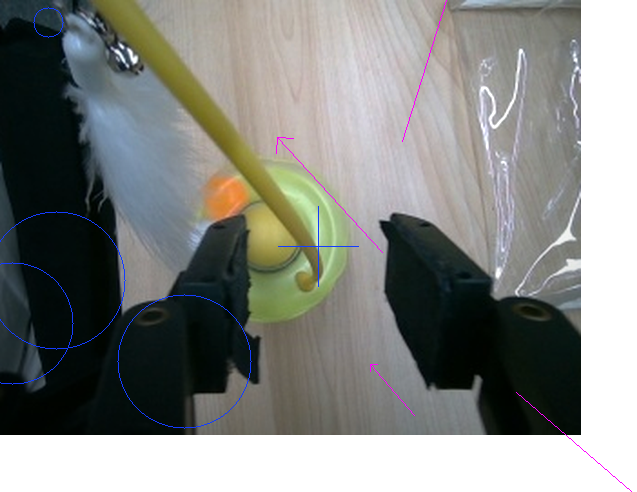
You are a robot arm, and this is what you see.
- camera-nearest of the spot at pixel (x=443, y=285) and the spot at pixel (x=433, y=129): the spot at pixel (x=443, y=285)
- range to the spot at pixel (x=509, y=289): 27 cm
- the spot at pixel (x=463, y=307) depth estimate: 7 cm
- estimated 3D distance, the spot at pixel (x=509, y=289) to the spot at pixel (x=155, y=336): 28 cm
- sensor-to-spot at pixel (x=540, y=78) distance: 31 cm
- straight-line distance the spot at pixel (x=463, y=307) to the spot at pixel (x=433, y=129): 24 cm
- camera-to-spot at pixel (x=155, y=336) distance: 6 cm
